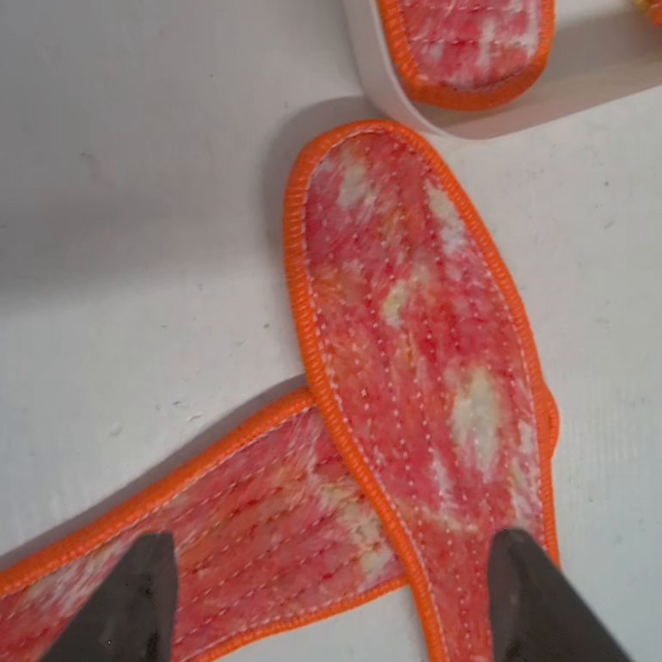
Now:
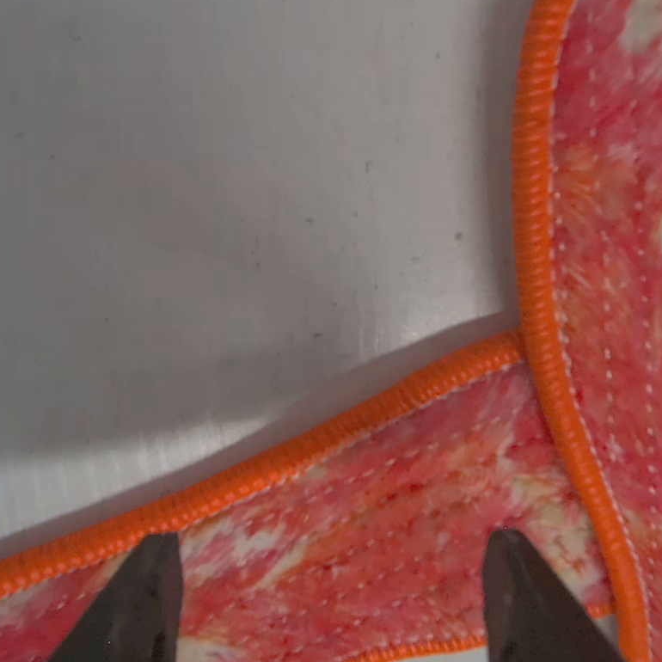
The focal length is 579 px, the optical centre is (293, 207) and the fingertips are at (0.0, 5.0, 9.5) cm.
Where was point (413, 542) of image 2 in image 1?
[255, 543]
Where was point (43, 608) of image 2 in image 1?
out of view
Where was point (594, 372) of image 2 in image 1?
[357, 405]
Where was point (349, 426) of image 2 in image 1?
[201, 463]
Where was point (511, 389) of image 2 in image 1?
[309, 424]
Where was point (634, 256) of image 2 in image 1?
[370, 328]
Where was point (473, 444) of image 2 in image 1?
[288, 466]
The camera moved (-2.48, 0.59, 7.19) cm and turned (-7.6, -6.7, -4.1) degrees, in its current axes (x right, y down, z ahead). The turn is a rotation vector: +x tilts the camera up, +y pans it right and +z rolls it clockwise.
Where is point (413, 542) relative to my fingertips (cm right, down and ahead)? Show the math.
In image 1: (255, 543)
Lens distortion: small
Corrected for the turn = (255, 543) rotated by (7.6, 6.7, 4.1) degrees = (303, 445)
Disparity in x = 303 - 413 = -110 px
Pixels from centre = 303 - 293 = 10 px
Depth = (focal length × move right - pixels from centre × move ahead) / disparity = (579 × (-2.48) - 10 × 7.19) / (-110) = (-1435.92 - 71.9) / (-110) = -1507.82 / (-110) = 13.7 cm
Right of the camera ≈ 2.8 cm
Down from the camera ≈ 7.4 cm
Offset = (right, down, depth) - fingertips = (2.8, 7.4, 13.7) - (0.0, 5.0, 9.5) = (2.8, 2.4, 4.2) cm
Between the fingers? no
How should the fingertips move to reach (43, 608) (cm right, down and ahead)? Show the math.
In image 1: out of view, so can't triangulate
Estimated depth ≈ 12.8 cm
Right of the camera ≈ -5.6 cm
Down from the camera ≈ 8.3 cm
Offset = (right, down, depth) - fingertips = (-5.6, 8.3, 12.8) - (0.0, 5.0, 9.5) = (-5.6, 3.3, 3.3) cm
Between the fingers? no
